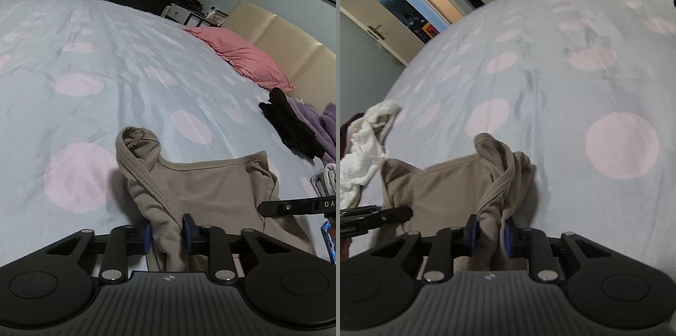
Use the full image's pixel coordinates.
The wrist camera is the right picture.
how far away is point (393, 181) from the camera in this shot
(Unit: inches)
9.3 inches
What is the depth value of point (535, 55) (inches)?
11.4 inches
Depth-wise, how much farther is the white garment at (357, 155) than point (507, 62) (inches)?
2.5 inches
From where this photo was taken, how far away is point (568, 88) (inches)?
8.4 inches
Could you estimate how far point (441, 10) is from the camera (inches)?
97.4 inches
